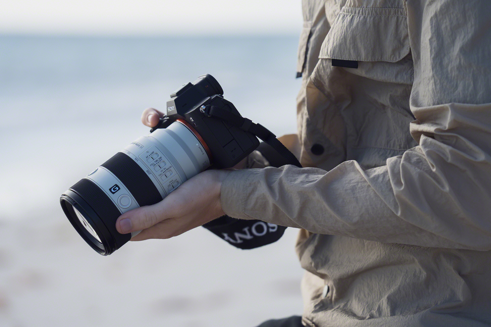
| true distance the sony mirrorless camera body at (208, 126) to the focus ring at (101, 208) | 145mm |
| the sony mirrorless camera body z-depth | 659mm |
| camera depth of the orange lens mount ring at (197, 137) | 661mm |
